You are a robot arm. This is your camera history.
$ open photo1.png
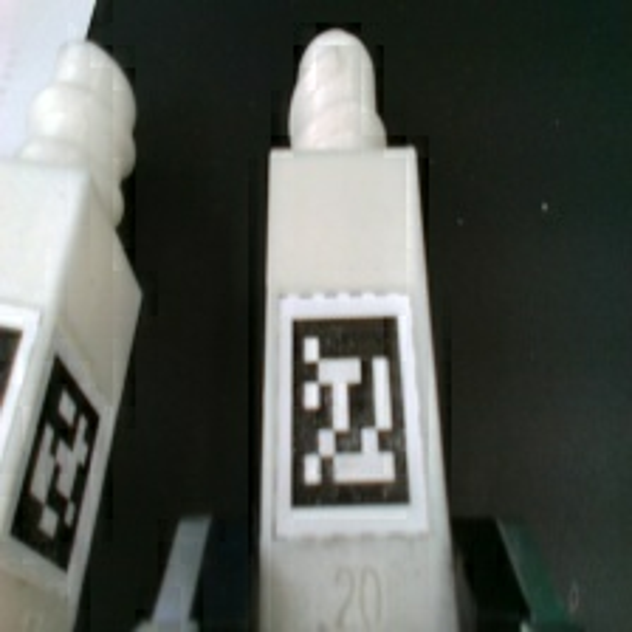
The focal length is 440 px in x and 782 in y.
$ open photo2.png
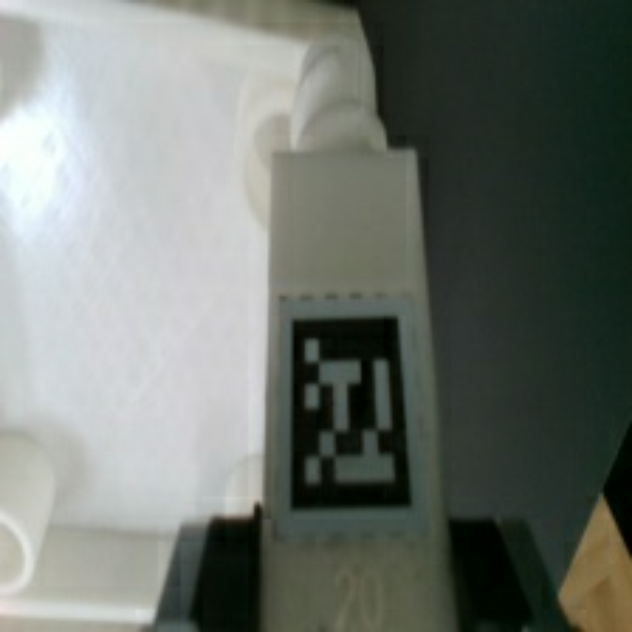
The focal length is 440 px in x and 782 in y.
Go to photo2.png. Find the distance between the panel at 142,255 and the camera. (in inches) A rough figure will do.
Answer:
7
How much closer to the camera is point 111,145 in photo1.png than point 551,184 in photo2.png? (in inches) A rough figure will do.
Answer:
3
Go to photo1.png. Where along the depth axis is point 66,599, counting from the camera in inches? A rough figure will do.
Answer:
4
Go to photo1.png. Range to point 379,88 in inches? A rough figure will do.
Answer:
5
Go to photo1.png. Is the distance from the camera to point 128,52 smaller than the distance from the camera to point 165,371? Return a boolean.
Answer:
False
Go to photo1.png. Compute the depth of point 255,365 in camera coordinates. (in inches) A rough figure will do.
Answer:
4
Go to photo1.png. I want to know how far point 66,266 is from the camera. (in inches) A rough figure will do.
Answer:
3
